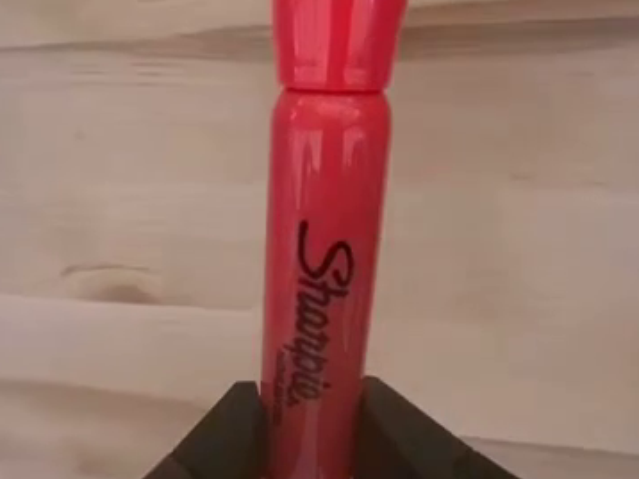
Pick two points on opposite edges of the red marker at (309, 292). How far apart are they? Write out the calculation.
Physical size ≈ 1.6 cm
Opposite edges: (264, 291), (371, 294)
Size in pixels = √((371 − 264)² + (294 − 291)²) = 107 px
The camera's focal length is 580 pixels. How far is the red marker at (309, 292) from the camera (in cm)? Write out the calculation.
Depth = focal length × physical size / size in pixels = 580 × 1.6 / 107 = 8.7 cm
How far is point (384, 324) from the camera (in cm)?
20.5
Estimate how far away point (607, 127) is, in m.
0.162
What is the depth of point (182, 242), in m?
0.209
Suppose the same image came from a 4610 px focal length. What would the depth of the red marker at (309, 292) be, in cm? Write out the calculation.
Depth = focal length × physical size / size in pixels = 4610 × 1.6 / 107 = 68.9 cm
